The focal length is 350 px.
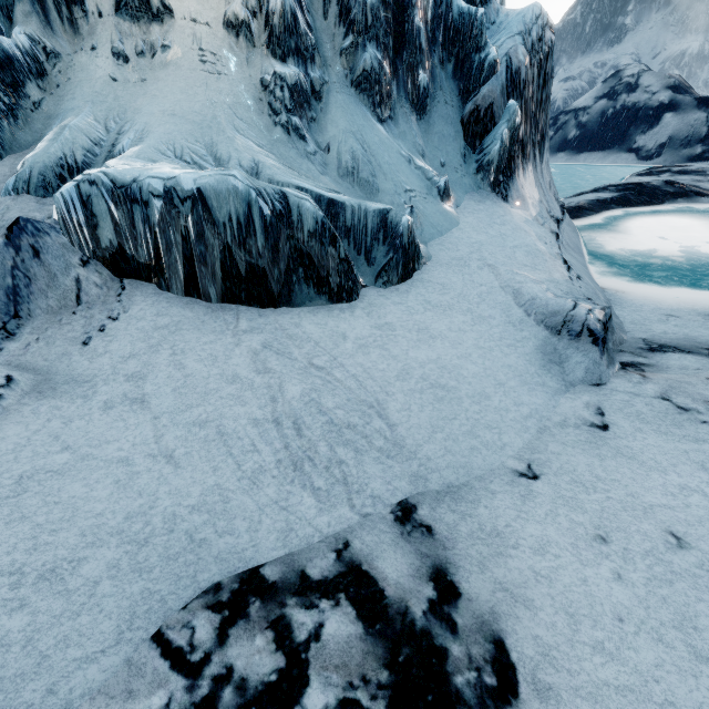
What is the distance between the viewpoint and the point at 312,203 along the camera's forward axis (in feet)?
14.0

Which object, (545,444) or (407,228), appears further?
(407,228)

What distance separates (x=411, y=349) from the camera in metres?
4.55

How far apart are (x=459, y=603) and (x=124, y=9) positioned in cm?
900

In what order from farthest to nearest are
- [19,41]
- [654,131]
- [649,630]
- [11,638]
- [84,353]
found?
[654,131] > [19,41] > [84,353] > [649,630] > [11,638]

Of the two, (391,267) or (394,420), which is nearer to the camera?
(394,420)

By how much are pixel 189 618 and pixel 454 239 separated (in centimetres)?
683

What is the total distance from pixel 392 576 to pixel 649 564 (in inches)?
80.6

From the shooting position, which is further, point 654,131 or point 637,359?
point 654,131

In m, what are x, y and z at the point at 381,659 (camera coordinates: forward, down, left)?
(2.15, 1.85, -0.16)

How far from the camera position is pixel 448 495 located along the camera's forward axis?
129 inches

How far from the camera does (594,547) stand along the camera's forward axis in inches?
114

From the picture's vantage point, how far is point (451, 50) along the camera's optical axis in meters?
8.27

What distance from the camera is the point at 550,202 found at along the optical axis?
10586 millimetres

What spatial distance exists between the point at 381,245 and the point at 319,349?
2.10m

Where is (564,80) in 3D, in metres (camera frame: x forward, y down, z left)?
(52.34, -40.48, -31.00)

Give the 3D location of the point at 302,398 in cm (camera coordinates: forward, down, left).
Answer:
(370, 46, 54)

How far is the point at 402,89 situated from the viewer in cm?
779

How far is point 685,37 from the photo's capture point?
5219 cm

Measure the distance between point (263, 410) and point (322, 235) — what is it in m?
2.26

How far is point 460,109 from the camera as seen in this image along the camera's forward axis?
863 centimetres

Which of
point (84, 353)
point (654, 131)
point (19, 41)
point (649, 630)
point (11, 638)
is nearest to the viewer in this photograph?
point (11, 638)

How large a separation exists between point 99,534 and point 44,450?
36.2 inches
